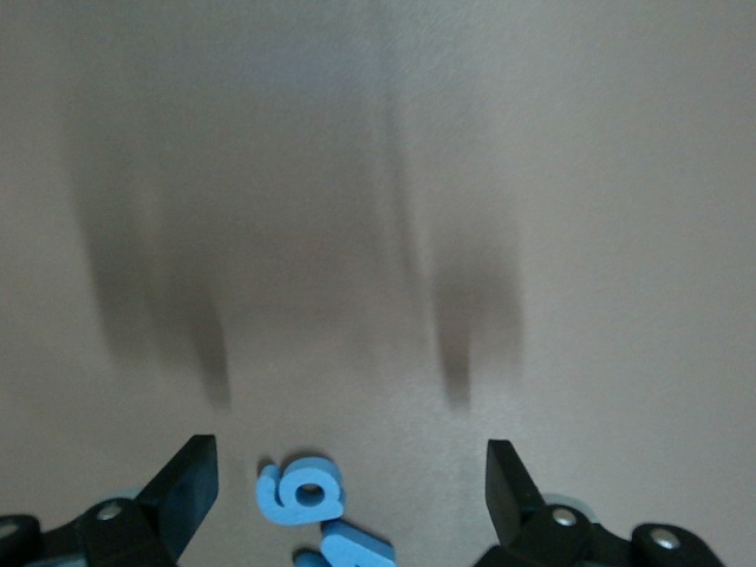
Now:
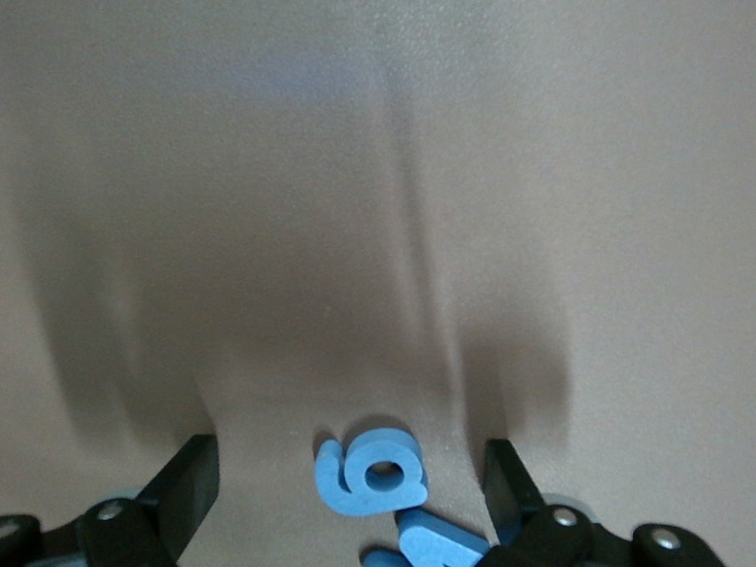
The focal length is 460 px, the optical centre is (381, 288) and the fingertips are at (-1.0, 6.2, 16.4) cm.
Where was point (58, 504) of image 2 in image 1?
[58, 504]
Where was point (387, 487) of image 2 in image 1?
[312, 503]
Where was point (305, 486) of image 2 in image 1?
[250, 499]
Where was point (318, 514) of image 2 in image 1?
[260, 522]
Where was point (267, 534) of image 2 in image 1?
[219, 536]
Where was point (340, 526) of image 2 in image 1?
[277, 532]
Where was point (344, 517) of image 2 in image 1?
[279, 526]
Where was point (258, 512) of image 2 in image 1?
[212, 519]
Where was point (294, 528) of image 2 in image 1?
[241, 533]
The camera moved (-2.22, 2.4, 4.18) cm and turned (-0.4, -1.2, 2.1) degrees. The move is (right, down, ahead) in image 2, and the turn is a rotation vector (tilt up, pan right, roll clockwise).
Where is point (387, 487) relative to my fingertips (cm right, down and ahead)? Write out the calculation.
Match in image 1: (312, 503)
Lens distortion: small
With the camera's turn undone = (312, 503) rotated by (0.4, 1.2, -2.1) degrees = (330, 501)
Parallax in x = 330 - 387 = -57 px
Pixels from centre = 330 - 381 = -51 px
Depth = (focal length × move right - pixels from centre × move ahead) / parallax = (460 × (-2.22) - (-51) × 4.18) / (-57) = (-1021.2 - (-213.18)) / (-57) = -808.02 / (-57) = 14.2 cm
Right of the camera = (x - centre x) × depth / focal length = (387 - 381) × 14.2 / 460 = 0.2 cm
Down from the camera = (y - centre y) × depth / focal length = (487 - 288) × 14.2 / 460 = 6.1 cm
From the fingertips = (right, down, depth) - fingertips = (0.2, 6.1, 14.2) - (-1.0, 6.2, 16.4) = (1.2, -0.1, -2.2) cm
Would closing now pinch that exact spot? yes
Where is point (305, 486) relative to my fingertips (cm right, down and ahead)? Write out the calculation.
Match in image 1: (250, 499)
Lens distortion: small
With the camera's turn undone = (250, 499) rotated by (0.4, 1.2, -2.1) degrees = (268, 498)
Parallax in x = 268 - 305 = -37 px
Pixels from centre = 268 - 381 = -113 px
Depth = (focal length × move right - pixels from centre × move ahead) / parallax = (460 × (-2.22) - (-113) × 4.18) / (-37) = (-1021.2 - (-472.34)) / (-37) = -548.86 / (-37) = 14.8 cm
Right of the camera = (x - centre x) × depth / focal length = (305 - 381) × 14.8 / 460 = -2.4 cm
Down from the camera = (y - centre y) × depth / focal length = (486 - 288) × 14.8 / 460 = 6.4 cm
From the fingertips = (right, down, depth) - fingertips = (-2.4, 6.4, 14.8) - (-1.0, 6.2, 16.4) = (-1.4, 0.2, -1.6) cm
Would closing now pinch that exact spot? yes
